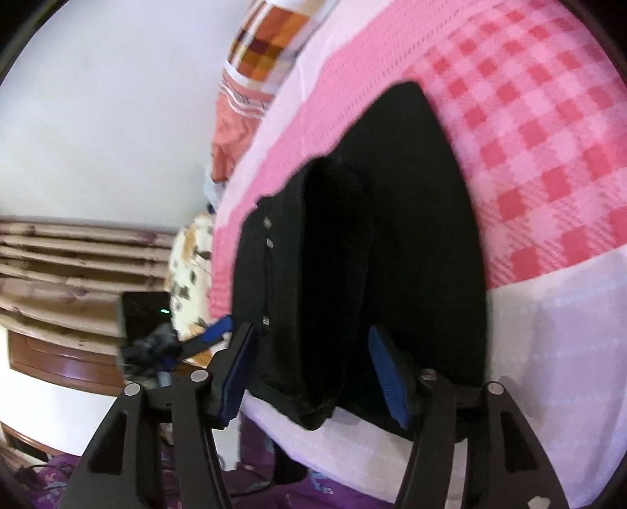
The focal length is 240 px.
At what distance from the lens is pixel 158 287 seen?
1115mm

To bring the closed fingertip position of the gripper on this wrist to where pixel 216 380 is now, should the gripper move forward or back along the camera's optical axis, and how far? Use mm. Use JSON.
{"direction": "back", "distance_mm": 58}

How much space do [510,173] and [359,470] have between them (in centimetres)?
20.6

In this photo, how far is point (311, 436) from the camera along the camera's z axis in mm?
182

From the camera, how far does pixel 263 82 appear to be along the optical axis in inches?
14.90

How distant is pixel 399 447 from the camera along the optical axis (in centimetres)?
10.9

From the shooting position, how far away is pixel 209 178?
70.8cm

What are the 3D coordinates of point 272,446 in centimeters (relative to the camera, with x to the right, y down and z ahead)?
(-5.9, 27.1, 28.6)

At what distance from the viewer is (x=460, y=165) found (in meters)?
0.102

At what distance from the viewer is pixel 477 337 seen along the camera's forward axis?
84 millimetres

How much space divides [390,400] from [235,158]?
0.690m

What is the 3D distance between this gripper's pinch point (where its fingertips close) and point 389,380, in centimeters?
5.5

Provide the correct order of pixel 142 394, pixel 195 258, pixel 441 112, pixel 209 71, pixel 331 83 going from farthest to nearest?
pixel 195 258, pixel 209 71, pixel 331 83, pixel 441 112, pixel 142 394

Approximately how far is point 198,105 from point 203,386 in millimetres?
772

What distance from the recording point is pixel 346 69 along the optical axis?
0.199 metres

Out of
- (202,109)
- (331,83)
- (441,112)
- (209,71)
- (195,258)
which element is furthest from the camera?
(195,258)

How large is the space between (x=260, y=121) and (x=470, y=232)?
1.751 ft

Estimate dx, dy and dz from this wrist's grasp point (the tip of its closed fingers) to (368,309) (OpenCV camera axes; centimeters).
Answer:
(3.2, -1.1, 0.9)

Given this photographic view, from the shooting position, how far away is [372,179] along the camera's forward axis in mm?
145

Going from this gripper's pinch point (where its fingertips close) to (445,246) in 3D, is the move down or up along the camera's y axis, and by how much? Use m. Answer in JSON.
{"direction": "up", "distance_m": 0.046}

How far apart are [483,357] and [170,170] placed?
105.2cm

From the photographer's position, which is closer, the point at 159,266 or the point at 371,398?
the point at 371,398

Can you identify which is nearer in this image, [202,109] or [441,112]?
[441,112]

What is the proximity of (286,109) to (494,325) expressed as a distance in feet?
1.369

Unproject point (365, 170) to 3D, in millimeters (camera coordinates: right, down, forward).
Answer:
(36, -64, 150)

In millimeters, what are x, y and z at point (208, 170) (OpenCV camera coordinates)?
(-352, -321, 721)

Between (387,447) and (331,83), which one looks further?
(331,83)
